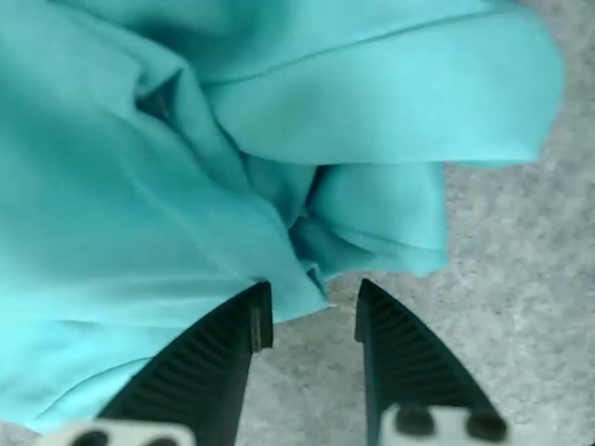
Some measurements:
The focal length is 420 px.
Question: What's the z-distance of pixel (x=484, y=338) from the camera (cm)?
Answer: Approx. 17.2 cm.

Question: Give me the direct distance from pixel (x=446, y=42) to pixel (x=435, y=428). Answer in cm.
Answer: Approx. 7.0 cm.

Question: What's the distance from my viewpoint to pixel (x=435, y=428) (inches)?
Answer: Approx. 2.9 in.

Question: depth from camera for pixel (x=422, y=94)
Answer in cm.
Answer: Approx. 8.4 cm.

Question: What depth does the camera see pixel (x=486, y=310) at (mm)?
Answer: Approx. 166 mm.

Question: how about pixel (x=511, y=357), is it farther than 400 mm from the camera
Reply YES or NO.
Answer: NO.

